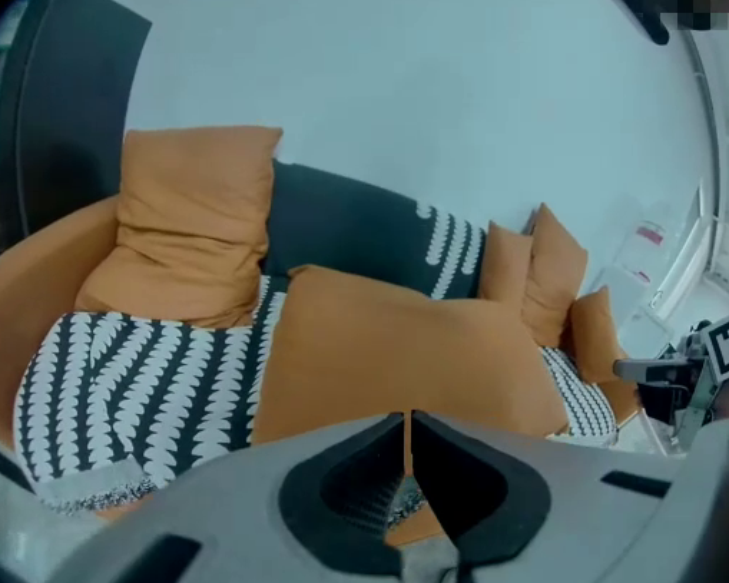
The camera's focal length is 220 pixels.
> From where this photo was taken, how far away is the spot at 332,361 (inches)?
9.1 inches
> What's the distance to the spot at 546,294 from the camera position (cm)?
59.7 centimeters
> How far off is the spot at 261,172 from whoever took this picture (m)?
0.423 meters
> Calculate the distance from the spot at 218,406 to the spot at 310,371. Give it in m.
0.152 meters
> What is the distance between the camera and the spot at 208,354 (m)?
0.303 meters
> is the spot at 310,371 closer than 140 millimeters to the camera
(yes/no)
no
